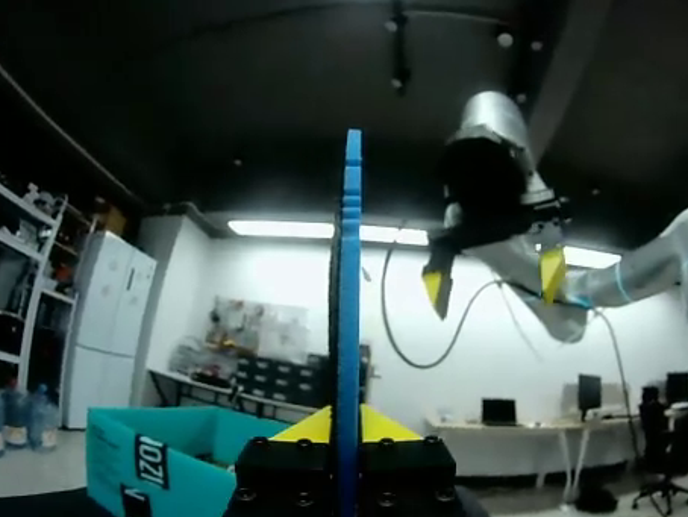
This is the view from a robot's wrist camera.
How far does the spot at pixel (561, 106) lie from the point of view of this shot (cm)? about 175.6 centimeters
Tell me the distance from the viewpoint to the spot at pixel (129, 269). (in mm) about 2732 millimeters
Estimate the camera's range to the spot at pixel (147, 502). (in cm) about 25.8 centimeters
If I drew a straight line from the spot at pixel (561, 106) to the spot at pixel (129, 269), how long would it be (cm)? about 406.3 centimeters
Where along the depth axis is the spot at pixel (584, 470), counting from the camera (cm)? about 216.9 centimeters
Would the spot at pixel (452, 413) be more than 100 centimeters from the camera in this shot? yes
